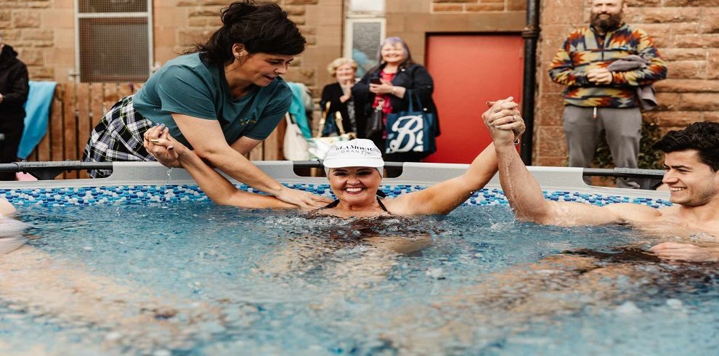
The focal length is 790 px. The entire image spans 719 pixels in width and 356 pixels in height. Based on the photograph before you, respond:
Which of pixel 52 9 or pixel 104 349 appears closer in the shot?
pixel 104 349

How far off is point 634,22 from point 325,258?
16.2 feet

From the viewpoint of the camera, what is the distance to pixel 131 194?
15.4 ft

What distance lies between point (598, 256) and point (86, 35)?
7790 millimetres

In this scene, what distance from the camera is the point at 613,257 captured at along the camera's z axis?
3.34 m

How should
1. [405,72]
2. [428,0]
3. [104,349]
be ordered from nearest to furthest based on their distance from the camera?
[104,349], [405,72], [428,0]

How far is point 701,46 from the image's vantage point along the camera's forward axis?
23.2 ft

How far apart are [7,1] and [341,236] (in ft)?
24.6

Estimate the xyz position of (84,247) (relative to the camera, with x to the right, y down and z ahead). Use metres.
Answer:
(-1.23, 0.31, 3.53)

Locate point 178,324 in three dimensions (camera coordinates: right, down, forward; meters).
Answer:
(-0.55, 0.45, 2.41)

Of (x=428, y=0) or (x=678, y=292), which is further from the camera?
(x=428, y=0)

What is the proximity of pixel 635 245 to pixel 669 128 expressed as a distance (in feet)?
13.2

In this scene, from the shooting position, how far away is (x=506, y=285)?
287 centimetres

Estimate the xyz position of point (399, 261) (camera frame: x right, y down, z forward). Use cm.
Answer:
(17, 34, 324)

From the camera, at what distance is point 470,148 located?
9.16m

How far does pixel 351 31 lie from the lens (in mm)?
8977

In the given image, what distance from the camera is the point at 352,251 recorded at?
341cm

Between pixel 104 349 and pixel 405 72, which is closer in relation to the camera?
pixel 104 349

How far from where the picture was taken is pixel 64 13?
9.42m

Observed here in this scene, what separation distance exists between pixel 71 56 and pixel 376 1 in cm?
375

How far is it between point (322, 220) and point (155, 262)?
98 cm

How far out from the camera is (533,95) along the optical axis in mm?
7863

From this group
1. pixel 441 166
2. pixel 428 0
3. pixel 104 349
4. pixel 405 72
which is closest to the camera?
pixel 104 349
